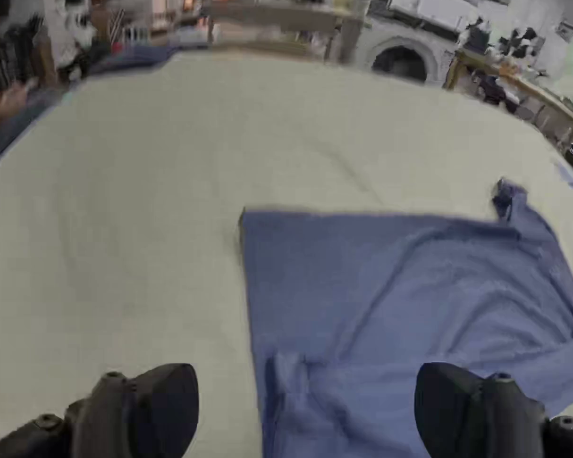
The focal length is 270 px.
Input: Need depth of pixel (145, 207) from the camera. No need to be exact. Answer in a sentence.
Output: Pixel (145, 207) sits 32 cm from the camera.
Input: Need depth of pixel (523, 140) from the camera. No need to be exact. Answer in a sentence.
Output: Pixel (523, 140) sits 75 cm from the camera.
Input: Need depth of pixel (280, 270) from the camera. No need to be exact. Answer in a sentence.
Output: Pixel (280, 270) sits 29 cm from the camera.
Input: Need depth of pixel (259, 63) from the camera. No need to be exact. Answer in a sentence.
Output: Pixel (259, 63) sits 79 cm from the camera.
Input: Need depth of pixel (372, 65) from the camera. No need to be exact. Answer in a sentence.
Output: Pixel (372, 65) sits 132 cm from the camera.
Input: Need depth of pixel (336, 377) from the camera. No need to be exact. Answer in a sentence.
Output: Pixel (336, 377) sits 22 cm from the camera.
